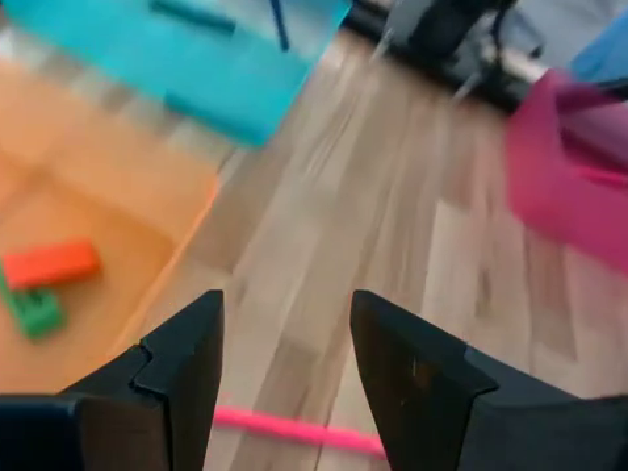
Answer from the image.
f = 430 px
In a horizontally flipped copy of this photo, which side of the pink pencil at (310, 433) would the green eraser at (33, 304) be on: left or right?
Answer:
right
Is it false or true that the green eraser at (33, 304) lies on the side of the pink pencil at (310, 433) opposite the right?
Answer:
true
